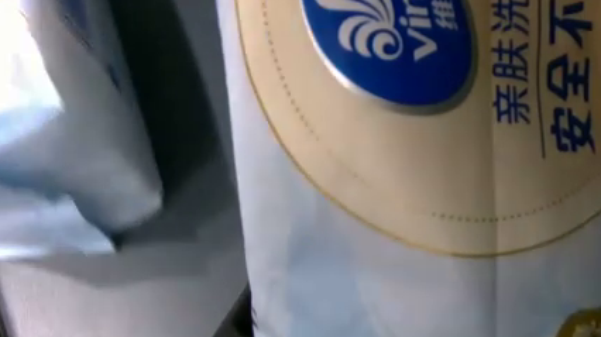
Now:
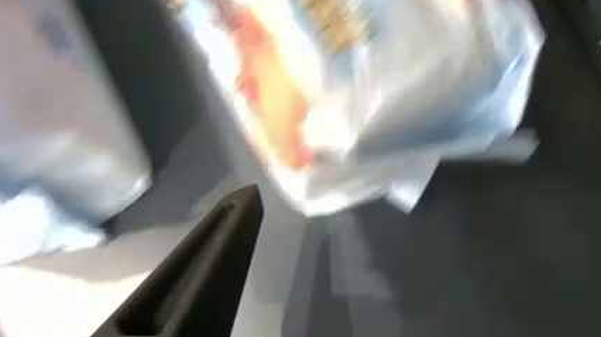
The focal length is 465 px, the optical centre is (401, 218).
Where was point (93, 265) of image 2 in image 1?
[101, 272]
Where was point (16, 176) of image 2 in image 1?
[60, 186]
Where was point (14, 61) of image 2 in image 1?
[84, 96]
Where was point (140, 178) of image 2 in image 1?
[154, 200]
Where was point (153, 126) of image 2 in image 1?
[171, 157]
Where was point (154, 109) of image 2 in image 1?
[175, 143]
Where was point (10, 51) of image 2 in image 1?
[83, 89]
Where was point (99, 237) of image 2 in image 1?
[110, 247]
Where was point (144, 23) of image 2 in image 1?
[178, 71]
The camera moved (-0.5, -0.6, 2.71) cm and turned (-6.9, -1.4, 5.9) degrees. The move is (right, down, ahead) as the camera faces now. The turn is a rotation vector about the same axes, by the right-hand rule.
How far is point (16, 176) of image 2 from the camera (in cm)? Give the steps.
In image 1: (60, 186)
Lens distortion: small
With the camera's turn undone = (60, 186) rotated by (6.9, 1.4, -5.9) degrees = (69, 165)
Shift in x = 69 - 16 = 53 px
Pixels from centre = 69 - 401 = -332 px
Depth = (focal length * move right - pixels from centre * move ahead) / shift = (465 * (-0.5) - (-332) * 2.71) / 53 = (-232.5 - (-899.72)) / 53 = 667.22 / 53 = 12.6 cm
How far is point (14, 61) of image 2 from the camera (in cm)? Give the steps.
In image 1: (84, 96)
Lens distortion: small
With the camera's turn undone = (84, 96) rotated by (6.9, 1.4, -5.9) degrees = (76, 71)
Shift in x = 76 - 14 = 62 px
Pixels from centre = 76 - 401 = -325 px
Depth = (focal length * move right - pixels from centre * move ahead) / shift = (465 * (-0.5) - (-325) * 2.71) / 62 = (-232.5 - (-880.75)) / 62 = 648.25 / 62 = 10.5 cm
